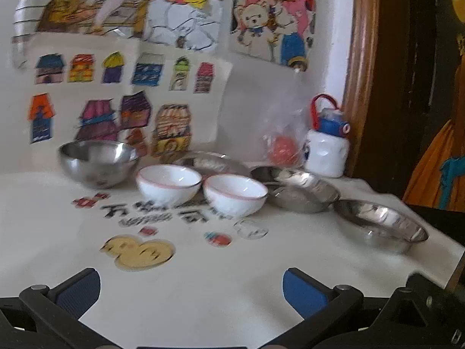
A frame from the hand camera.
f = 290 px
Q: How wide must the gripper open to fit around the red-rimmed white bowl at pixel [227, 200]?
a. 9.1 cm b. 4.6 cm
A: a
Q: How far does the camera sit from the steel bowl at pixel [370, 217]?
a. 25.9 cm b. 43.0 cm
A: b
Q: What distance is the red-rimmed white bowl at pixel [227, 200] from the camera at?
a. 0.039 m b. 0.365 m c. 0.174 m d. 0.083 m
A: b
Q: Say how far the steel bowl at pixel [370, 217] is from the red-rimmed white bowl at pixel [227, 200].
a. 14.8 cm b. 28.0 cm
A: b
